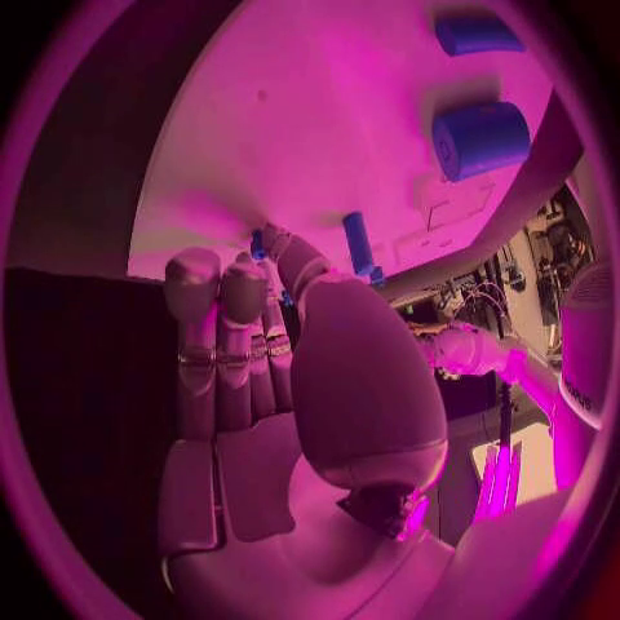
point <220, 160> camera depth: 0.069m
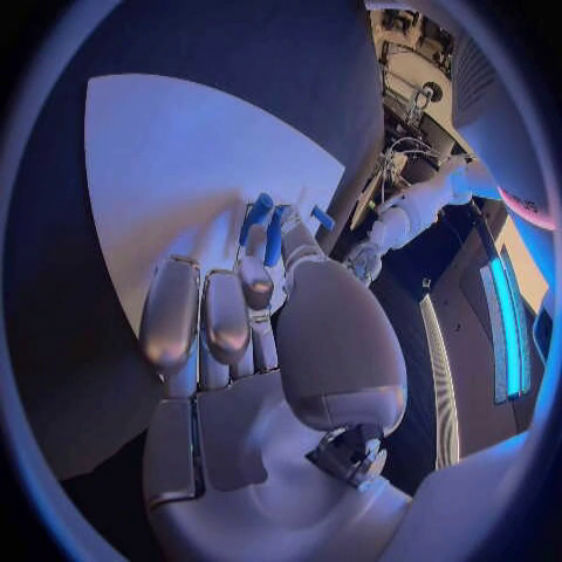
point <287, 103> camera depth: 0.110m
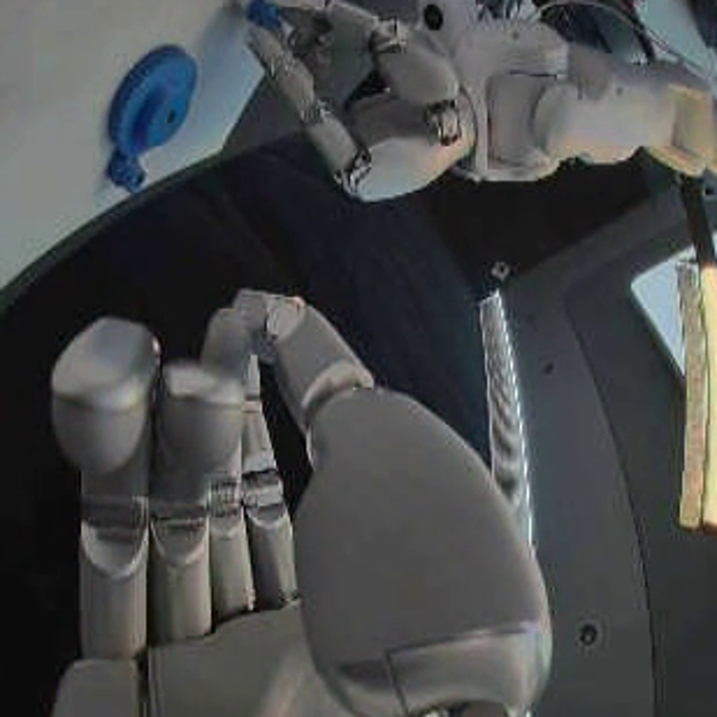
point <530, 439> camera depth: 2.027m
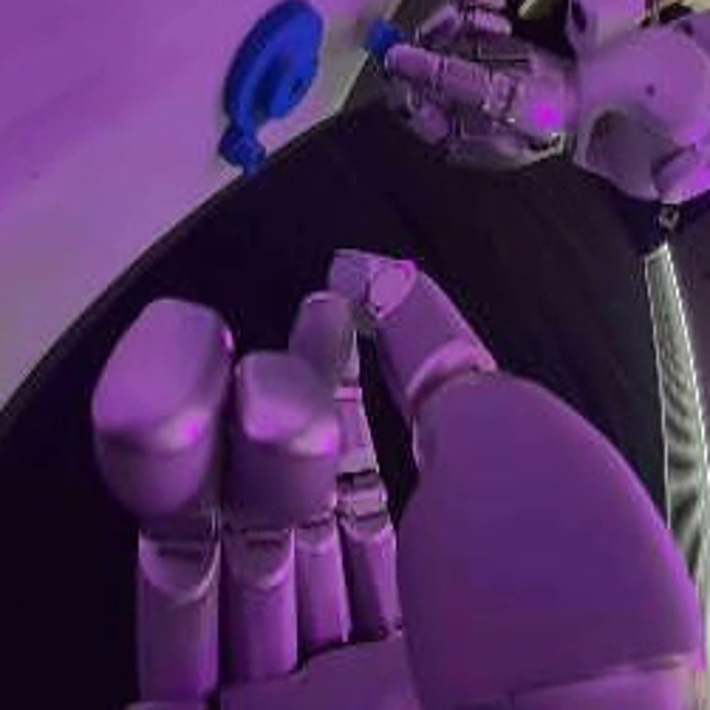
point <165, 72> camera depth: 0.123m
